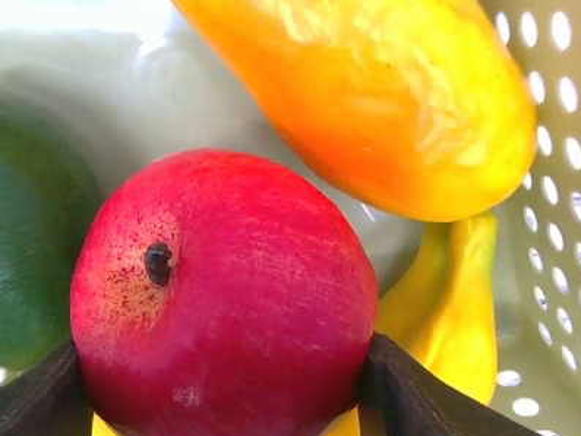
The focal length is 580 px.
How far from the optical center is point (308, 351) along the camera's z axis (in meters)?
0.113

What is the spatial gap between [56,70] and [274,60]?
0.277 ft

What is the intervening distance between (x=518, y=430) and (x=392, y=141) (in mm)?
80

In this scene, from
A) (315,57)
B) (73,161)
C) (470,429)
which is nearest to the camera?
(470,429)

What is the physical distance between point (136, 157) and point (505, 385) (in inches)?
5.99

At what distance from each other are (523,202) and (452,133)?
0.190ft

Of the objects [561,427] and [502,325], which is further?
[502,325]

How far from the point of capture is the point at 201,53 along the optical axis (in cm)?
18.5

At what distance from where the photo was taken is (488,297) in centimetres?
17.2

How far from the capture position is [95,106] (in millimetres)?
189

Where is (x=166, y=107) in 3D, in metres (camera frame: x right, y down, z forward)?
(-0.041, -0.036, 0.190)

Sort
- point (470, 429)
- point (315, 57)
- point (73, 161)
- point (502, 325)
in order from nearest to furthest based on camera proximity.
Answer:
point (470, 429)
point (315, 57)
point (73, 161)
point (502, 325)

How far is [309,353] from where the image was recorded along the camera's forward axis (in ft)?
0.373

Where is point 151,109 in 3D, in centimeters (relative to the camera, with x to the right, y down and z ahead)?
(-4.6, -3.6, 19.0)

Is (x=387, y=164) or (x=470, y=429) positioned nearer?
(x=470, y=429)

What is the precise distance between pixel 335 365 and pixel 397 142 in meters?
0.058

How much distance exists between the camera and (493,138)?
145mm

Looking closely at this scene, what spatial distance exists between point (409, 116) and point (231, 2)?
50 mm

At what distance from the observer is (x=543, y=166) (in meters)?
0.166

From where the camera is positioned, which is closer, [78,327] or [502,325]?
[78,327]

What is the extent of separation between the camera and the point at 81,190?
0.538 feet

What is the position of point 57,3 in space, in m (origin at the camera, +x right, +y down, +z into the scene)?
(-0.072, -0.066, 0.180)

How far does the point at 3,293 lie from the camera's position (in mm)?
146
